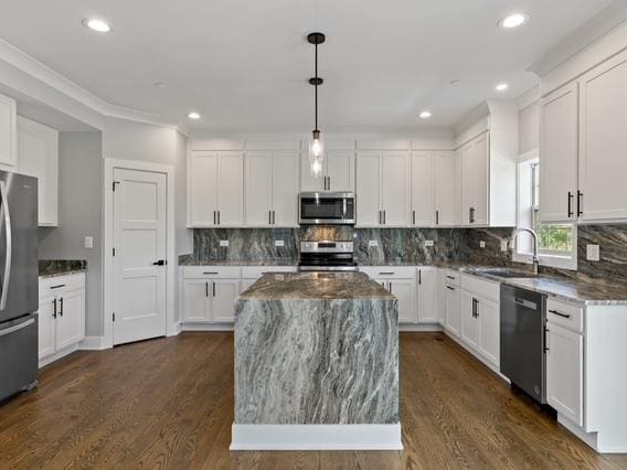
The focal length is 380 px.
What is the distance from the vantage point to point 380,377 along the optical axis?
2291 millimetres

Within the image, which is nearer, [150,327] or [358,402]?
[358,402]

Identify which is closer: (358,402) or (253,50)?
(358,402)

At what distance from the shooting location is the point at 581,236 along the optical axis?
3.13 m

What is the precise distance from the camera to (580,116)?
2671mm

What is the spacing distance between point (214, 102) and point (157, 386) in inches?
111

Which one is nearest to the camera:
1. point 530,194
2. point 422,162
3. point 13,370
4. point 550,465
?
point 550,465

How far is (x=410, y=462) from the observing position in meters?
2.12

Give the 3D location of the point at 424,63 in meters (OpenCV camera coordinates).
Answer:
(0.92, -1.42, 3.13)

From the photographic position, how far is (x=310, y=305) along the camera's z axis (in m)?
2.30

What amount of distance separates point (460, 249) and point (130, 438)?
456 cm

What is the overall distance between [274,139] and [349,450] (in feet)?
12.8

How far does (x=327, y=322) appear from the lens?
2296mm

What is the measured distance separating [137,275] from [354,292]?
301 centimetres

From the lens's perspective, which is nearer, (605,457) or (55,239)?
(605,457)

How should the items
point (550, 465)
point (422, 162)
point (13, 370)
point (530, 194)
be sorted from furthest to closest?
point (422, 162), point (530, 194), point (13, 370), point (550, 465)

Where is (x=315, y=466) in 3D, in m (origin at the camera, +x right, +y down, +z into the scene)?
(0.01, 1.28, 2.08)

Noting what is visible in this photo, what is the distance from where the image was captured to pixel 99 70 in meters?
3.21

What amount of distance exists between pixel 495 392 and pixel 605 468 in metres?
1.01

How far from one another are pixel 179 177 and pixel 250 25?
2725mm

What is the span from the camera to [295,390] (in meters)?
2.28

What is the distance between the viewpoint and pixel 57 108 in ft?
11.3

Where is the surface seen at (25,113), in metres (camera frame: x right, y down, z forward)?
(-2.70, -1.15, 3.52)
